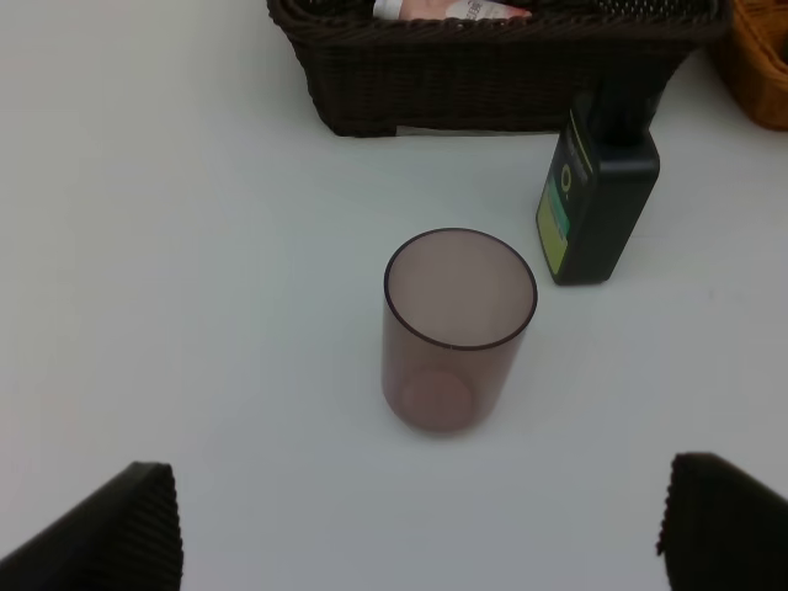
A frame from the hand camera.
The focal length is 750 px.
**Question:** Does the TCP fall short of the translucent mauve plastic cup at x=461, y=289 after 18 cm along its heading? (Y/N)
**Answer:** Y

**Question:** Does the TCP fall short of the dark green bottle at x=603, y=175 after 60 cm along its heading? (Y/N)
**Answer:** N

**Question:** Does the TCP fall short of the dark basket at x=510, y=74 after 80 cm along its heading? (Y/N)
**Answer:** N

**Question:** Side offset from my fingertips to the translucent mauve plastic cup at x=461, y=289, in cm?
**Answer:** right 3 cm

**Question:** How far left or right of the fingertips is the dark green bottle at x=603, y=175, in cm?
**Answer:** right 10 cm

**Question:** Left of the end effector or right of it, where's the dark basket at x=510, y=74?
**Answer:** right

